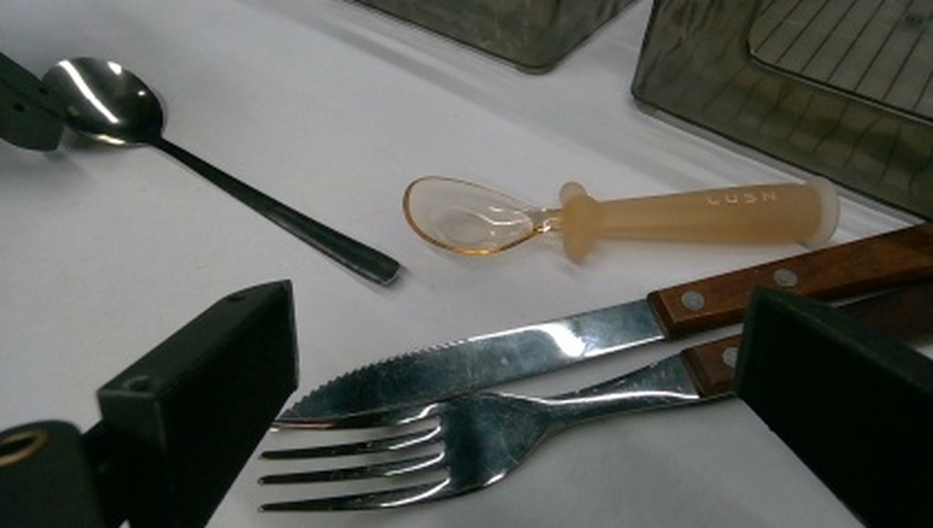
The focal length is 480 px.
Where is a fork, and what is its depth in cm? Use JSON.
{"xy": [491, 427], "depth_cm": 11.8}
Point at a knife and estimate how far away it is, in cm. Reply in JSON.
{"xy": [445, 370], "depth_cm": 12.9}
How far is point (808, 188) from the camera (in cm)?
14.5
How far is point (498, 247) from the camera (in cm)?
15.4
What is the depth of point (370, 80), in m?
0.215
